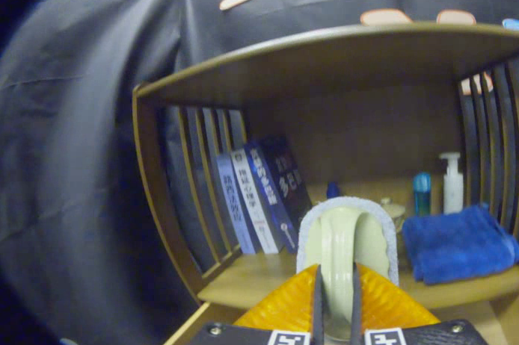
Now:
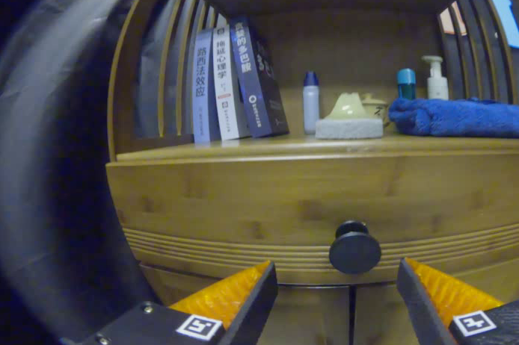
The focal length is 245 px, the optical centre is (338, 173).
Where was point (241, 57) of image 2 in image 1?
[266, 190]
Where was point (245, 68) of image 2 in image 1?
[272, 200]
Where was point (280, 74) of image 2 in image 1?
[304, 172]
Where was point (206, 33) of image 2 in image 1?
[225, 158]
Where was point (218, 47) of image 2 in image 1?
[241, 176]
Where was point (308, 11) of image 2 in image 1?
[320, 96]
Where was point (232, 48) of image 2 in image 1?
[255, 178]
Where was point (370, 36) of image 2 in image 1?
[388, 122]
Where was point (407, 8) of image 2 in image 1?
[424, 81]
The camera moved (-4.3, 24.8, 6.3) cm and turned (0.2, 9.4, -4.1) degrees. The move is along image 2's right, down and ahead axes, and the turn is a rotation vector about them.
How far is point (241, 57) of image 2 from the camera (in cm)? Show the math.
Match in image 1: (266, 190)
Lens distortion: too large to triangulate
Depth ≈ 35.1 cm
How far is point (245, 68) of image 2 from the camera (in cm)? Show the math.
Match in image 1: (272, 200)
Lens distortion: too large to triangulate
Depth ≈ 35.6 cm
